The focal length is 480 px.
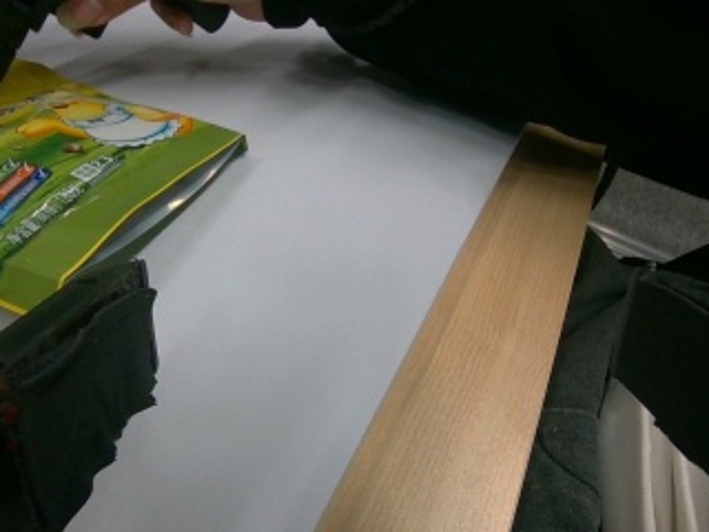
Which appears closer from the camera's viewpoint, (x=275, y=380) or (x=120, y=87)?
(x=275, y=380)

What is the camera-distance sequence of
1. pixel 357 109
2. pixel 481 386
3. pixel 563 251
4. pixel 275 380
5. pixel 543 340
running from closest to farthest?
pixel 275 380
pixel 481 386
pixel 543 340
pixel 563 251
pixel 357 109

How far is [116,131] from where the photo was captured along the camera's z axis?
8.07 inches

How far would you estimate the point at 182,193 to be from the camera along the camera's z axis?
0.667 feet

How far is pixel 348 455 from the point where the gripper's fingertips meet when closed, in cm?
6.5

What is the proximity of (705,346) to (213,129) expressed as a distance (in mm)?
210

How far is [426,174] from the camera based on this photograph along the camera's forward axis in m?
0.256

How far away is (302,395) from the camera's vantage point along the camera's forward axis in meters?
0.160

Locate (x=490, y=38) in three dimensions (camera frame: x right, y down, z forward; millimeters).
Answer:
(72, -121, 256)

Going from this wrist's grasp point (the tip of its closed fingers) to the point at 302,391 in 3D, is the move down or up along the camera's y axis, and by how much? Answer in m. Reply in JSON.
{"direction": "down", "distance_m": 0.036}

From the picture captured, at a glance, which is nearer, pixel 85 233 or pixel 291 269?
pixel 85 233

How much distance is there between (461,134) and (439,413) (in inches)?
6.85

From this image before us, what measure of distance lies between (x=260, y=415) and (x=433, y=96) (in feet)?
0.790

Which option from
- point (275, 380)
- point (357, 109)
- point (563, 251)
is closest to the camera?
point (275, 380)

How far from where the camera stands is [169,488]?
13.5 centimetres

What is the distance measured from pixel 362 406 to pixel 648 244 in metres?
1.297

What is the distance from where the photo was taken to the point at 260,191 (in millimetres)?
226

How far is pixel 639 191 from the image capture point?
137.8 cm

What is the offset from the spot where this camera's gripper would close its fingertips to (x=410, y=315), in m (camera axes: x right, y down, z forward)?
(0.016, 0.013, 0.078)

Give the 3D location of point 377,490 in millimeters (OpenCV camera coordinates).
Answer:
(8, 75, 160)

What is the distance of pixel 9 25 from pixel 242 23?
0.173 m

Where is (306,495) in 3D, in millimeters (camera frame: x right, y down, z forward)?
(-14, 67, 140)

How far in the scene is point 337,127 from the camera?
27.4cm

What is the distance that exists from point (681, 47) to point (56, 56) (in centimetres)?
34.1

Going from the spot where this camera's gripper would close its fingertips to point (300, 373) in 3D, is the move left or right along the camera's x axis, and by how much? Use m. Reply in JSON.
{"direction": "left", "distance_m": 0.025}

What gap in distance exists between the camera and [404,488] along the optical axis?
0.162 meters
